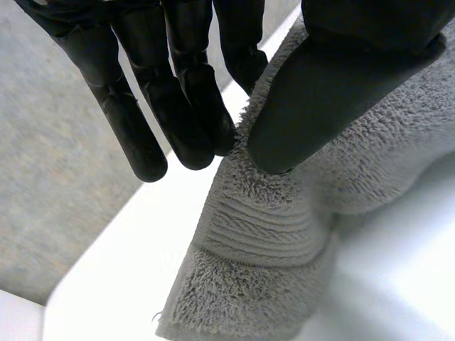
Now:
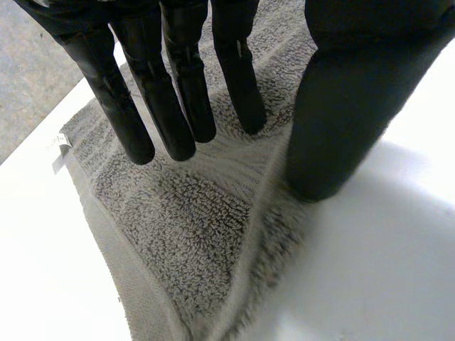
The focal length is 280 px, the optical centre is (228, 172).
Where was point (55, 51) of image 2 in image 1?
[121, 167]
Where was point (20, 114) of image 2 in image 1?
[91, 221]
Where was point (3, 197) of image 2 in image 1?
[83, 306]
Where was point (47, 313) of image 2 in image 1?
out of view
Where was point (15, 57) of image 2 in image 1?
[91, 177]
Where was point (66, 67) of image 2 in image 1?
[129, 178]
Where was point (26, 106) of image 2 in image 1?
[96, 214]
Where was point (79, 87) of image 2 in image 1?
[139, 194]
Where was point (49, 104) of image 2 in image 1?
[114, 209]
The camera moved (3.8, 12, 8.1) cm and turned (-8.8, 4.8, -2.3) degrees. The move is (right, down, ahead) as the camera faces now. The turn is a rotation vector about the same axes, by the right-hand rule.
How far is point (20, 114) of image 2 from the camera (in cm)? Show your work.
Same point in image 1: (91, 221)
Lens distortion: small
With the camera's turn undone = (91, 221) rotated by (8.8, -4.8, 2.3) degrees = (62, 173)
Parallax in y = 173 - 114 = 59 px
Pixels from centre = 173 - 172 = 1 px
Depth = (focal length * move down - pixels from centre * move ahead) / parallax = (280 * 12 - 1 * 8.1) / 59 = (3360 - 8.1) / 59 = 3351.9 / 59 = 56.8 cm
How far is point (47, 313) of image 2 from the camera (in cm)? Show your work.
Same point in image 1: out of view, so can't triangulate
Depth by eye ~ 27.7 cm
